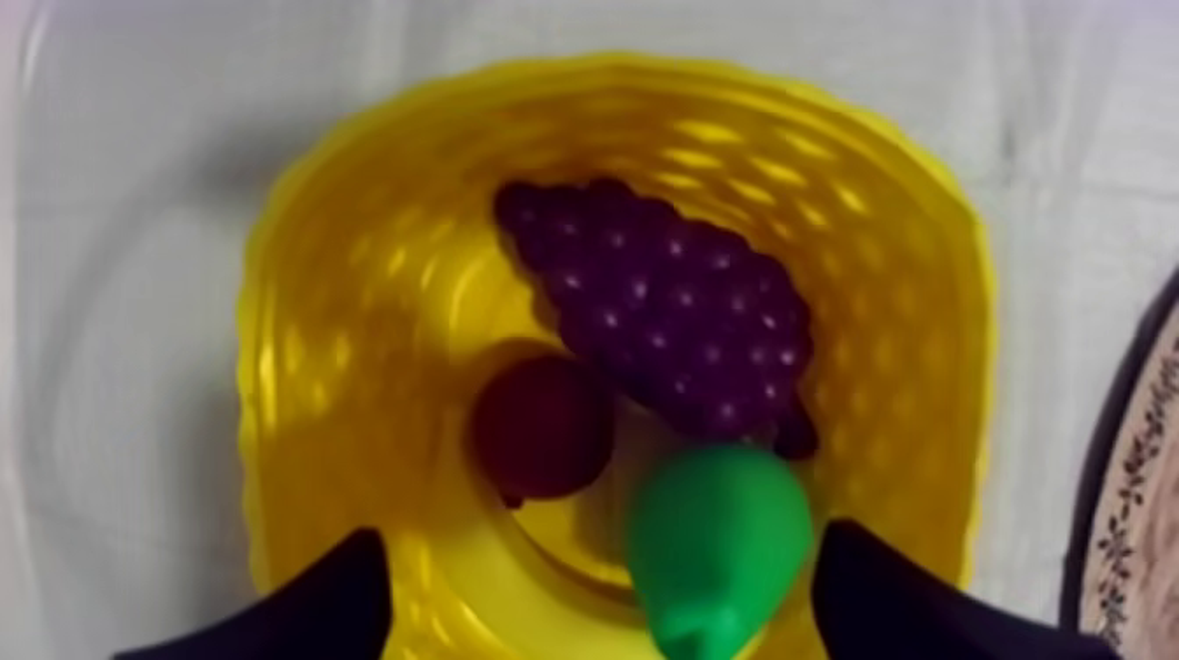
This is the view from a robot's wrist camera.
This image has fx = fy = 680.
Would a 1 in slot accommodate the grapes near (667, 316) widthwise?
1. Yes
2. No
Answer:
2
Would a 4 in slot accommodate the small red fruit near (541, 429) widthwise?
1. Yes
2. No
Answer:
1
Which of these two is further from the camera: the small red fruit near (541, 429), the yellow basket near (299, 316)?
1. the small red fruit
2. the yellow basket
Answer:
1
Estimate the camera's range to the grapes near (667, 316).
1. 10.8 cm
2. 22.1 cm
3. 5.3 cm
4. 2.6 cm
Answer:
2
